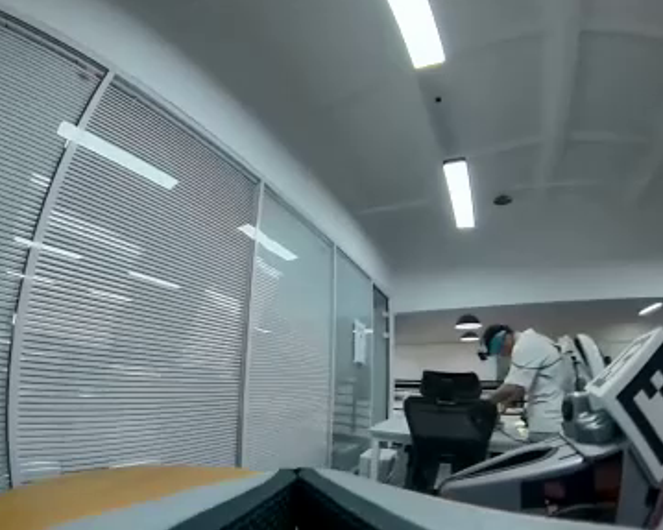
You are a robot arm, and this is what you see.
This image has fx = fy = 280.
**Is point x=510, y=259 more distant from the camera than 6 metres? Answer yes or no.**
no

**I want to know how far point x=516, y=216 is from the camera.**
about 3.86 metres

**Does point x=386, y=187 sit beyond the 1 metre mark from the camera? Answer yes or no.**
yes

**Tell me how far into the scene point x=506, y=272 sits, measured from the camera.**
about 3.78 metres

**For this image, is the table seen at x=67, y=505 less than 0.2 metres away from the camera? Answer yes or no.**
no

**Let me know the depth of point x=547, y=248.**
about 3.67 metres

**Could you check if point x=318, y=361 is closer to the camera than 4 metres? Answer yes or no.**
yes

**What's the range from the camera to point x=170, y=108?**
about 1.25 metres

